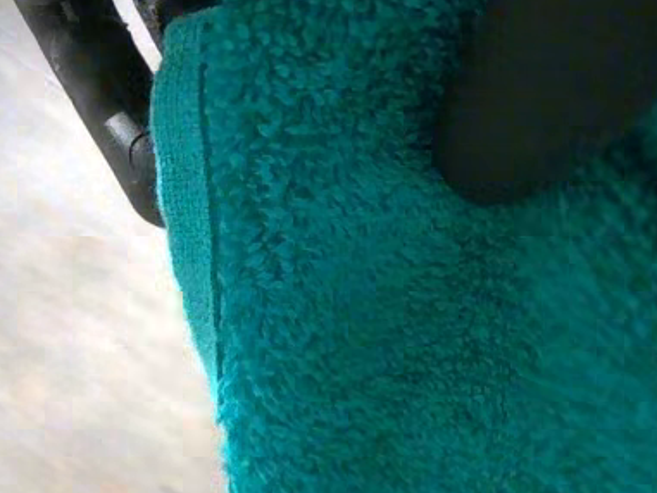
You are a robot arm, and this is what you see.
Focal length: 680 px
What is the true 3D distance from point column 33, row 471 to point column 178, row 385? About 16.6 cm
For this image, determine the depth of point column 178, row 385. About 66.3 cm
Give the depth of point column 97, row 492 relative to the camera. About 64.1 cm
How far back from the lens is point column 138, row 280? About 73.4 cm
How far would I have to move to get from point column 45, row 376 to point column 138, row 280 in a straight line? About 13.5 cm
Distance of point column 97, row 492 relative to point column 168, row 457? About 7.5 cm
Say the depth of point column 216, row 474. About 60.7 cm
